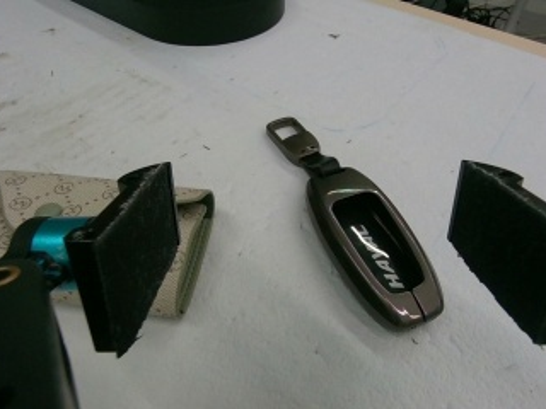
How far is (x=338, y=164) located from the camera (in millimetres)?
203

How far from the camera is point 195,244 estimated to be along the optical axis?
0.167 meters

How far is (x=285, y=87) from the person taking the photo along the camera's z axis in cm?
27.3

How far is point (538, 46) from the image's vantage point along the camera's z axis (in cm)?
31.5

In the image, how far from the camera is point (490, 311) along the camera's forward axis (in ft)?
0.521

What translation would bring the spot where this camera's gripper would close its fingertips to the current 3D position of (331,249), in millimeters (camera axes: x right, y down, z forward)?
(15, 15, 60)

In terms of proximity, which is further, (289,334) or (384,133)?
(384,133)

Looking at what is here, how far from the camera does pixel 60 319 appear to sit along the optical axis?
0.161 m

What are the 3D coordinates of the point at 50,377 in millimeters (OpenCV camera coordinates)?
(-28, 22, 48)

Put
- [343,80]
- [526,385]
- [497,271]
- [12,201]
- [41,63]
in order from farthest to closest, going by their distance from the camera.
[41,63]
[343,80]
[12,201]
[526,385]
[497,271]

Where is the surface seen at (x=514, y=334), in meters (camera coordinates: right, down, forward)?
(0.102, 0.055, 0.153)

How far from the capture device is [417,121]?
0.247 m

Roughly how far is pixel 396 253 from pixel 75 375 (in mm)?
142

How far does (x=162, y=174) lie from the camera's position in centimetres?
10.0

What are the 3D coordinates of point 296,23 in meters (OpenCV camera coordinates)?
(0.022, -0.170, 0.346)

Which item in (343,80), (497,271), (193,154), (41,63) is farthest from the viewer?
(41,63)

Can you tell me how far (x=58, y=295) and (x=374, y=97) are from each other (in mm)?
227

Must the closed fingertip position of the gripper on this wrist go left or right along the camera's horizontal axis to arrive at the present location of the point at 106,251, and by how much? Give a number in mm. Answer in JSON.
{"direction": "left", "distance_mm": 44}

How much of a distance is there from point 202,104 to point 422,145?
150 mm

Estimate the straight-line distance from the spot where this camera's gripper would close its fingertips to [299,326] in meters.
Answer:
0.065

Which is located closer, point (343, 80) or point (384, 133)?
point (384, 133)

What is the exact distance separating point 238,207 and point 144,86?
0.462 ft

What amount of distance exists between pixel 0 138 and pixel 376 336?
0.252 metres

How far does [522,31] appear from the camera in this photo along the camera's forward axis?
5.548 ft

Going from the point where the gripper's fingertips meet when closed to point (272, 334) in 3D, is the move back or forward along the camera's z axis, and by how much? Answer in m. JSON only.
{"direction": "forward", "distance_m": 0.044}

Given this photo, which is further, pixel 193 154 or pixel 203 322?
pixel 193 154

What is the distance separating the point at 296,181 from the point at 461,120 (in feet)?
0.423
